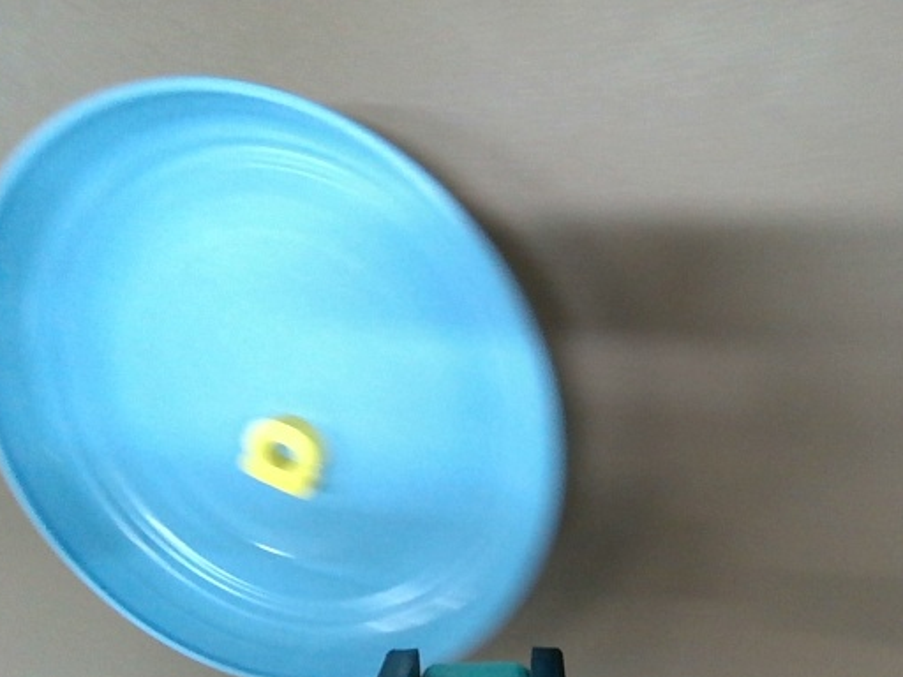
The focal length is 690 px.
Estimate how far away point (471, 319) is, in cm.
20.1
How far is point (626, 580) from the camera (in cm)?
23.1
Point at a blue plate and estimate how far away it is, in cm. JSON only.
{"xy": [260, 372], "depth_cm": 22.8}
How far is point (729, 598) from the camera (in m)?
0.225
